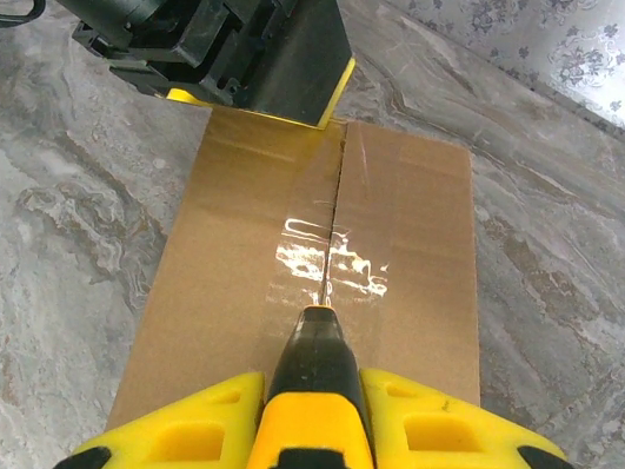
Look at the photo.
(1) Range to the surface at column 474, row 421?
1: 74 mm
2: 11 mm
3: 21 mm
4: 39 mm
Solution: 1
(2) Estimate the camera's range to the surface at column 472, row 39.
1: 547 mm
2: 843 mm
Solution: 1
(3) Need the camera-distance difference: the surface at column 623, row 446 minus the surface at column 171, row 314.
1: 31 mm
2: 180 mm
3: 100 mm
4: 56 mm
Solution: 2
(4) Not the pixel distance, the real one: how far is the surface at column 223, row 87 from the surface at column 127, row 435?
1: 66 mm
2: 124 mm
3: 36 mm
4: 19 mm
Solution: 2
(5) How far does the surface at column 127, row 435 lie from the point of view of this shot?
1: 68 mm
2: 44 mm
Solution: 1
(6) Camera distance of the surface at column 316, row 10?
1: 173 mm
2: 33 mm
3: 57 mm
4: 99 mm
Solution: 1
